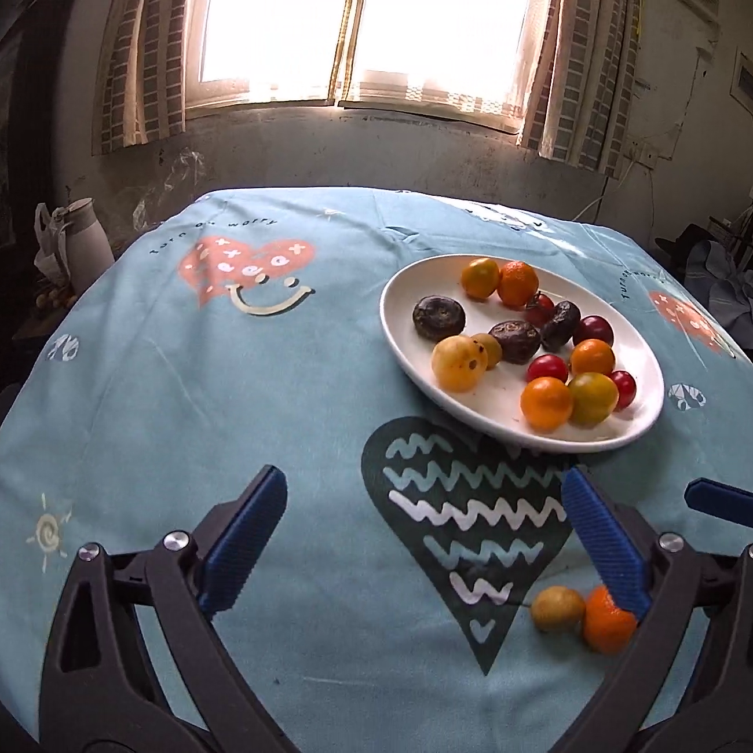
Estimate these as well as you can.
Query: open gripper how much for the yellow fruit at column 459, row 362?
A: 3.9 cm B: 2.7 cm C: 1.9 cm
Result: A: 3.9 cm
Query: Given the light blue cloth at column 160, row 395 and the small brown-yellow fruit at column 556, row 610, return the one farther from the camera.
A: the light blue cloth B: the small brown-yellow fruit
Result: A: the light blue cloth
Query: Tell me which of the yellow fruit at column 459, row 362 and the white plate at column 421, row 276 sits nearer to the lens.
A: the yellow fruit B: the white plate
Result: A: the yellow fruit
